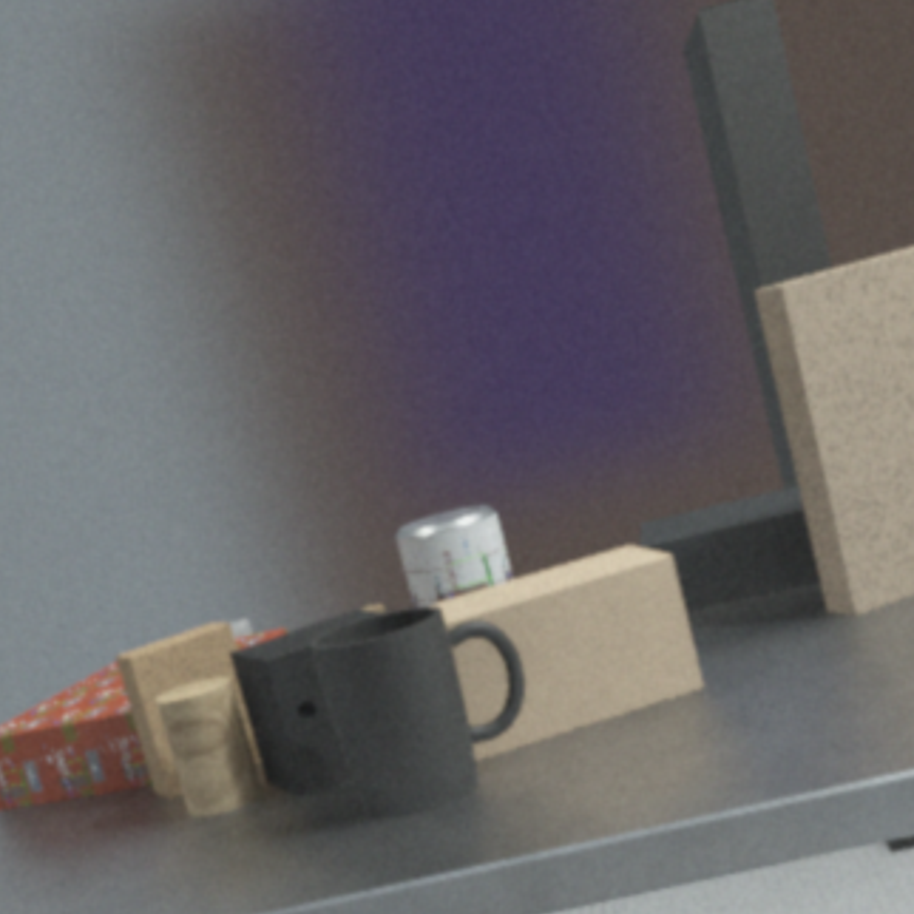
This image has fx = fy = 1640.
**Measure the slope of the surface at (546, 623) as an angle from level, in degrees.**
90°

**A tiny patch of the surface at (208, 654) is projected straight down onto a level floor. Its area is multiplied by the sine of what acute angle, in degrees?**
0°

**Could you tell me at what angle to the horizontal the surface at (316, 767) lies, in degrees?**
90°

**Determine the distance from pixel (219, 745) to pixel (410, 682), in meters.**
0.168 meters

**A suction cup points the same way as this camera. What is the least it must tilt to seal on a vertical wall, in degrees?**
5°

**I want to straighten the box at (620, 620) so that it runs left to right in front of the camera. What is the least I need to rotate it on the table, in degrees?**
14°

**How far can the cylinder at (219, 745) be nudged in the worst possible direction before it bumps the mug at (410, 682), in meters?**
0.095 meters

